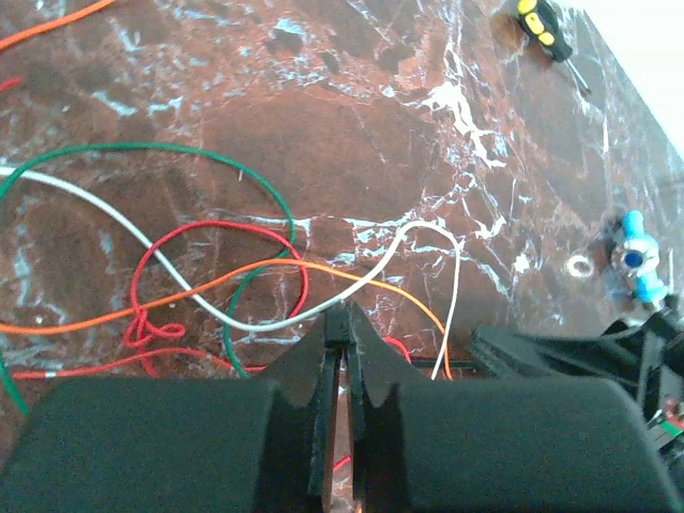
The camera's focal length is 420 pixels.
- Tell me the distance between the camera and the spot at pixel (x=444, y=95). Tell me briefly.
- 29.0 cm, roughly.
- Answer this for the image: the spot at pixel (x=335, y=268) closer to the camera than the spot at pixel (x=481, y=28)? Return a boolean.
- True
- From where this photo was taken, how far away is the spot at pixel (x=43, y=389)? Tell me briefly.
- Around 13.2 cm.
- Please tell me the depth of the spot at pixel (x=469, y=17) as seen from the camera. Answer in a sentence.
- The depth is 32.8 cm.
- Tell me the distance between the camera and the spot at pixel (x=500, y=176). Tell me briefly.
- Roughly 32.0 cm.
- Looking at this photo, what's the depth of the spot at pixel (x=505, y=33)? Answer in a sentence.
- I'd estimate 36.2 cm.
